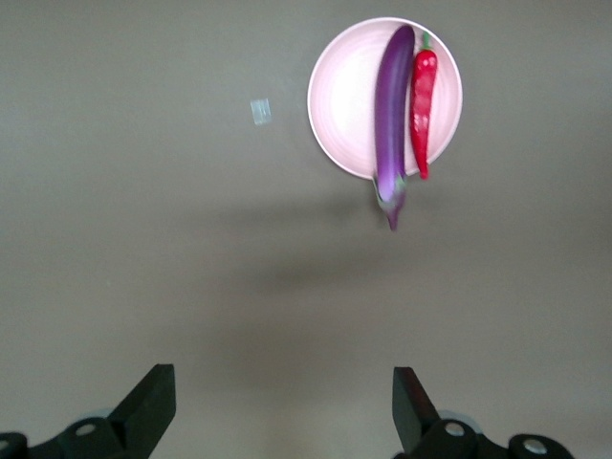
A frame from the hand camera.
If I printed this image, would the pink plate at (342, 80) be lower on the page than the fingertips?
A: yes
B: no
B
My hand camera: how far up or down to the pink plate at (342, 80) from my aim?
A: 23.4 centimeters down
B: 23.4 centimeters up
B
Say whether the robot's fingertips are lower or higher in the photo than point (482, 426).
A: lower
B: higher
B
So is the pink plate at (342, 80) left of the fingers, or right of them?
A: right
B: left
A
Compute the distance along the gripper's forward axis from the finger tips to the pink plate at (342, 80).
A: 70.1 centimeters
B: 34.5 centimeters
B
